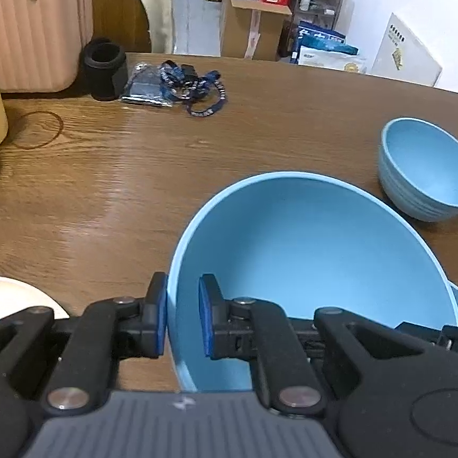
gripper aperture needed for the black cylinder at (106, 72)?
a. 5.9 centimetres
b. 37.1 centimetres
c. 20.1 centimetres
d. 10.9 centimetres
a
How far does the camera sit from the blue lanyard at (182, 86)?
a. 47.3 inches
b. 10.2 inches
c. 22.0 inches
c
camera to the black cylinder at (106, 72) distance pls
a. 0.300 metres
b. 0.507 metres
b
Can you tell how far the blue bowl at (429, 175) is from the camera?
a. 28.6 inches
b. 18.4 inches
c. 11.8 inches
b
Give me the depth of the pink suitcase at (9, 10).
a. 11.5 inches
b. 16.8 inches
b
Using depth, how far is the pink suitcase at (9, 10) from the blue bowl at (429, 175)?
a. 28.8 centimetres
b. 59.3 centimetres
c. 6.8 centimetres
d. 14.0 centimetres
b
